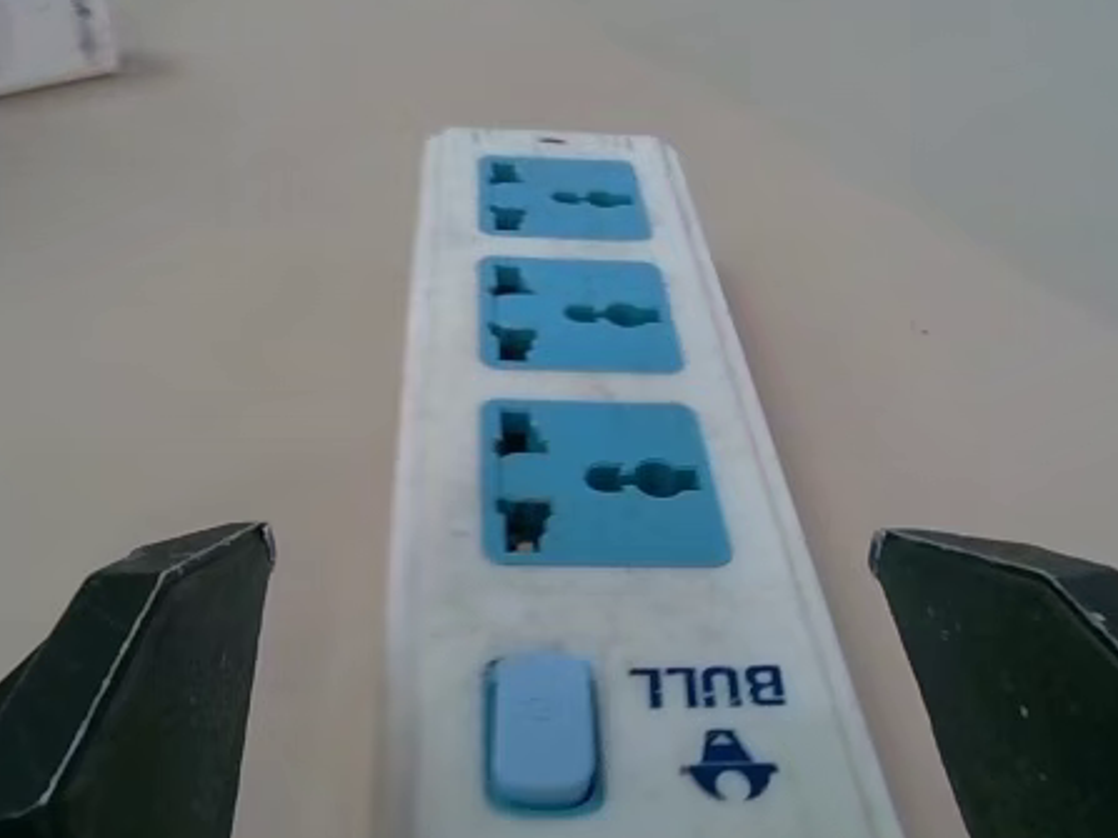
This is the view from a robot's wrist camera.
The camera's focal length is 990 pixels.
Moving leftward in the image from the white charger, is the gripper heading away from or toward the power strip?
(a) away from
(b) toward
a
If a robot cleared objects in order of distance from the camera, nearest first, would the switch be cleared before the white charger?
(a) no
(b) yes
b
Suppose the power strip gets packed so it sits right over the white charger. In the photo, does the power strip move left or right?
(a) left
(b) right
a
If a photographer sorted just the white charger and the switch into near and far layers, would the white charger go in the background or the foreground?
(a) the background
(b) the foreground
a
